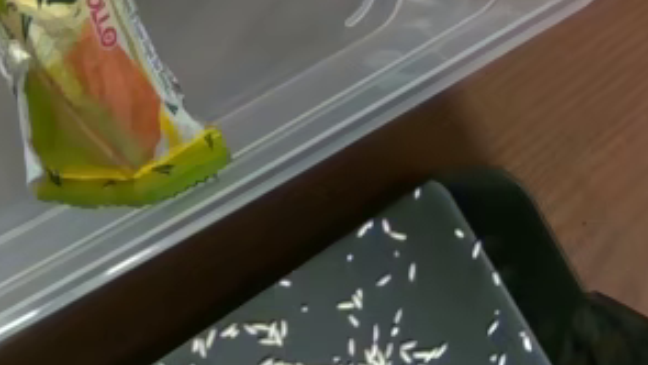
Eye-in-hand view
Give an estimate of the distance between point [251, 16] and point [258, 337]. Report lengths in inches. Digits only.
4.7
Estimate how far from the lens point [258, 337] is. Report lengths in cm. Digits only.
27.1
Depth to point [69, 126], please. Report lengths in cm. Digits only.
18.1
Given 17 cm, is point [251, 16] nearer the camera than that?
no
